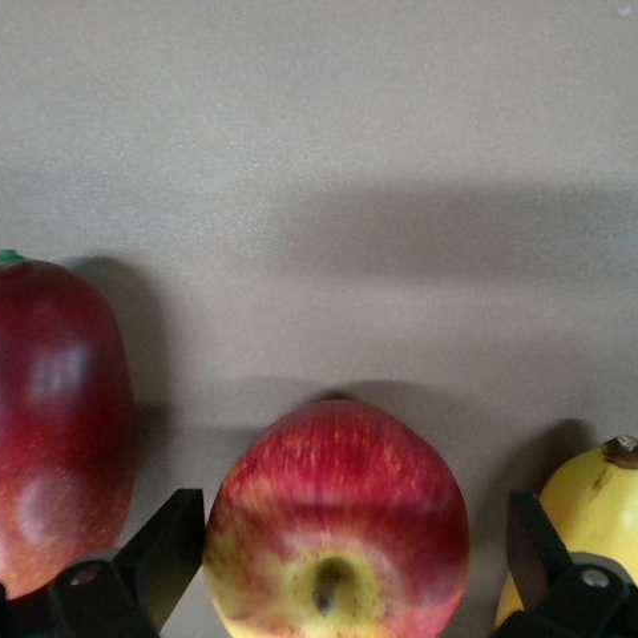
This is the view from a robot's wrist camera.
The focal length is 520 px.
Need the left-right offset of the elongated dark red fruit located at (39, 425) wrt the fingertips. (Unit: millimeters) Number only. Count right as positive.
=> -81
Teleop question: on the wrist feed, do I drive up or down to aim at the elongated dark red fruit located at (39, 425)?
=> up
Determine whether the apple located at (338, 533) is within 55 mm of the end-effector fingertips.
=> Yes.
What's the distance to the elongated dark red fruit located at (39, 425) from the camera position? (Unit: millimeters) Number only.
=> 134
